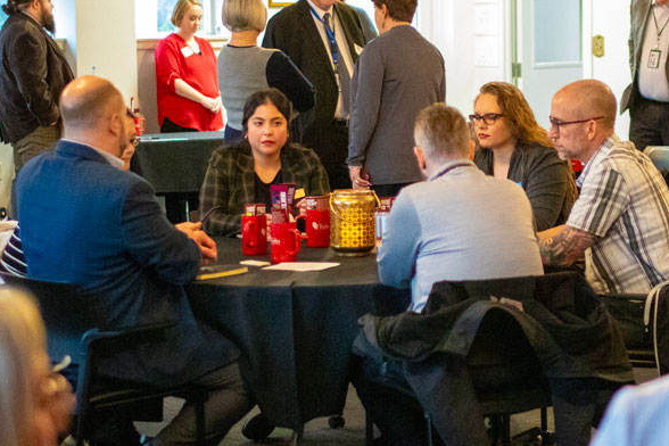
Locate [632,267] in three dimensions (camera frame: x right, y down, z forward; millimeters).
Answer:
(959, 146, 4769)

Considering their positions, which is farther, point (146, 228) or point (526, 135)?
point (526, 135)

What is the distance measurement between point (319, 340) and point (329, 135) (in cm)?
263

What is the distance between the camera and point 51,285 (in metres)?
4.36

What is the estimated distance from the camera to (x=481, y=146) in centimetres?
542

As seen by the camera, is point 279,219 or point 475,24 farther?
point 475,24

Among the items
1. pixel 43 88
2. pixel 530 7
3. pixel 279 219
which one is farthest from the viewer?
pixel 530 7

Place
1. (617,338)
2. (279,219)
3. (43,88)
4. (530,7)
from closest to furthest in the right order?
1. (617,338)
2. (279,219)
3. (43,88)
4. (530,7)

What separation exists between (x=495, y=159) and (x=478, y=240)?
1.10 m

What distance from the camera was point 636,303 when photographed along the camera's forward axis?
4.71 m

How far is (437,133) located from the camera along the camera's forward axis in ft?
14.5

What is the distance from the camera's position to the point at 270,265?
5012 mm

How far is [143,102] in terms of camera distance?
1089cm

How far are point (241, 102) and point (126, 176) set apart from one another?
8.06ft

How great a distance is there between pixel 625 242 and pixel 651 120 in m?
4.42

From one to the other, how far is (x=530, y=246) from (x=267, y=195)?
1.43m

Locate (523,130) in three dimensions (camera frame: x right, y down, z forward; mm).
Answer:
(677, -331, 5304)

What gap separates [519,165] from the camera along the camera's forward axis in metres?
5.28

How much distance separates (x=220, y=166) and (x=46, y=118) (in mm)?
3495

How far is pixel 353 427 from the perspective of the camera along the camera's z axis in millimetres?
5910

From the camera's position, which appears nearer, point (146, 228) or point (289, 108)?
point (146, 228)

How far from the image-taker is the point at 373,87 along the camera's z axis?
643cm

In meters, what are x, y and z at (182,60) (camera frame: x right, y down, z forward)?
(-1.08, -1.15, 10.70)
